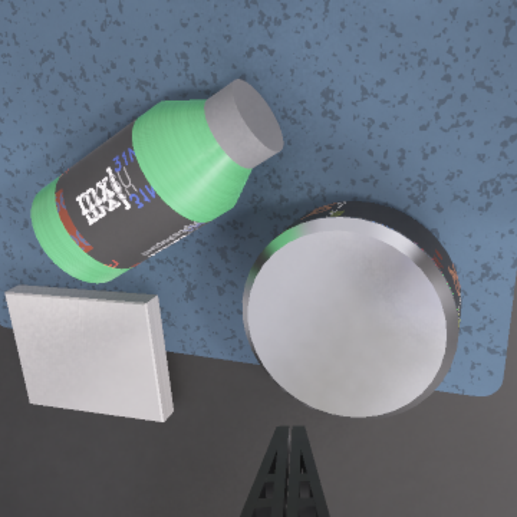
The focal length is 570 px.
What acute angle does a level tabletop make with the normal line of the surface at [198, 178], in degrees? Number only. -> 51
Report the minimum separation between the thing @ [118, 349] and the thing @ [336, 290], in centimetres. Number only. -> 6
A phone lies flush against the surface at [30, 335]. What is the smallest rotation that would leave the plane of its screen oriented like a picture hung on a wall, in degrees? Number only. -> 90
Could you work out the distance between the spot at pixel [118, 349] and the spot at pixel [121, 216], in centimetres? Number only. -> 9
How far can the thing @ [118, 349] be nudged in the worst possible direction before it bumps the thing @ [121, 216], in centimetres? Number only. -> 2
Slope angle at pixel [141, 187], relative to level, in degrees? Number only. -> 3
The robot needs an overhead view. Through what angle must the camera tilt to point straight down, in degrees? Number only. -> 28
